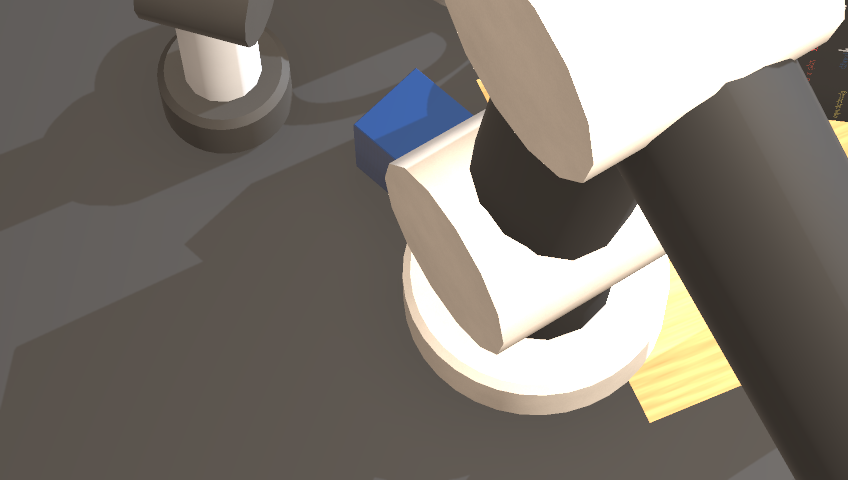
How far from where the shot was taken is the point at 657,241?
113.0 centimetres

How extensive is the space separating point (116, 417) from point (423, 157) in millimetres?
233

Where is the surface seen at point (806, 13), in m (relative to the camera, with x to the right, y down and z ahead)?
(0.142, -0.084, 0.871)

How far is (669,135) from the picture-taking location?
0.883 metres

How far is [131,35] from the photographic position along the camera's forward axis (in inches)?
52.07

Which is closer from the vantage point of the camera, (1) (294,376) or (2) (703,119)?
(2) (703,119)

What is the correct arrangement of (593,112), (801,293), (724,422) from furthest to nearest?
(724,422) > (801,293) > (593,112)

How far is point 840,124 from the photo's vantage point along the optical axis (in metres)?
1.293

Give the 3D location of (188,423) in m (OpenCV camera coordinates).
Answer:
(-0.123, 0.096, 1.219)

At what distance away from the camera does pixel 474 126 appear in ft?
3.688

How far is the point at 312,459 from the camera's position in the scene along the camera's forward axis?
3.969ft

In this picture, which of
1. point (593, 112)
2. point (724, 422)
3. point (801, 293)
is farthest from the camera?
point (724, 422)

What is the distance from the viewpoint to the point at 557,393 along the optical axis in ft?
3.906

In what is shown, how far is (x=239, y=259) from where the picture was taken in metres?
1.260

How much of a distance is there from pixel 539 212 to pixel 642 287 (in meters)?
0.184

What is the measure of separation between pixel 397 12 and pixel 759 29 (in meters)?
0.489

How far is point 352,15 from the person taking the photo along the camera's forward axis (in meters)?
1.327

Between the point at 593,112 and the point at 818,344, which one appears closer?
the point at 593,112

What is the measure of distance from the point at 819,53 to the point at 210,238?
13.37 inches

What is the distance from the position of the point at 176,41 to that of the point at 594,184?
1.190ft

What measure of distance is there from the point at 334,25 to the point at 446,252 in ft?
0.806

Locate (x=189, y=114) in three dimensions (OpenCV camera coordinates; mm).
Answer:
(-126, -68, 1261)
